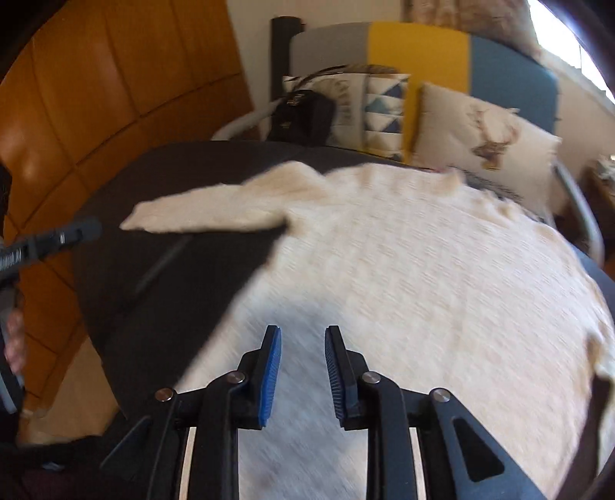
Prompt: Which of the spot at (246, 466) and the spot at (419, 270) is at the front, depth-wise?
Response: spot at (246, 466)

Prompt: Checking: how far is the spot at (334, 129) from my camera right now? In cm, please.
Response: 75.9

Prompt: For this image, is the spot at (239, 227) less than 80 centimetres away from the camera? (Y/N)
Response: Y.

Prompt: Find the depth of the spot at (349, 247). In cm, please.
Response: 26.6

